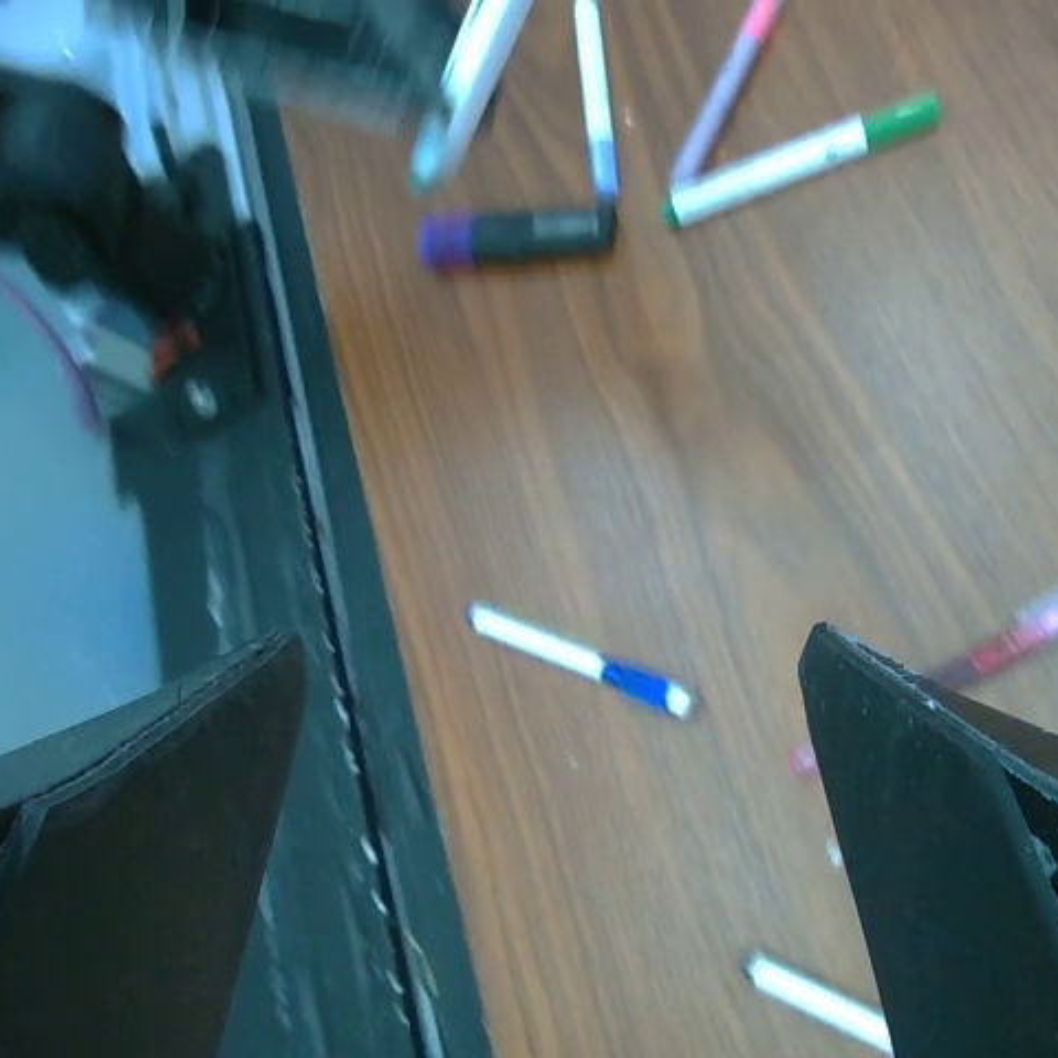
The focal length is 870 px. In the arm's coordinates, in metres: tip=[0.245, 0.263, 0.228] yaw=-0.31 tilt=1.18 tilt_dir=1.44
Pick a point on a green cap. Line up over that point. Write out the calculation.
Green cap: pixel (907, 120)
Where the gripper would land: (774, 719)
Offset right in the picture ≈ 0.073 m
Offset up in the picture ≈ 0.246 m
Picture right, in the arm's axes = (cos(yaw), sin(yaw)) = (cos(-0.31), sin(-0.31)) = (0.952, -0.305)
Picture up, in the arm's axes = (-sin(yaw), cos(yaw)) = (0.305, 0.952)
Move = offset right × picture right + offset up × picture up = 0.073 × (0.952, -0.305) + 0.246 × (0.305, 0.952) = (0.145, 0.212) m
New position = tip + move = (0.245, 0.263) + (0.145, 0.212) = (0.390, 0.475) m
Length of the move = √(0.145² + 0.212²) = 0.257 m
Lined up to begin with (within 0.02 m)? 0.257 ≥ 0.02, so no
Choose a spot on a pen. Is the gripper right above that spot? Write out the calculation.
Pen: pixel (657, 693)
Where the gripper would land: (774, 719)
Offset right in the picture ≈ -0.044 m
Offset up in the picture ≈ 0.011 m
Picture right, in the arm's axes = (cos(yaw), sin(yaw)) = (cos(-0.31), sin(-0.31)) = (0.952, -0.305)
Picture up, in the arm's axes = (-sin(yaw), cos(yaw)) = (0.305, 0.952)
Move = offset right × picture right + offset up × picture up = -0.044 × (0.952, -0.305) + 0.011 × (0.305, 0.952) = (-0.039, 0.024) m
New position = tip + move = (0.245, 0.263) + (-0.039, 0.024) = (0.206, 0.287) m
Length of the move = √((-0.039)² + 0.024²) = 0.046 m
Lined up (within 0.02 m)? 0.046 ≥ 0.02, so no
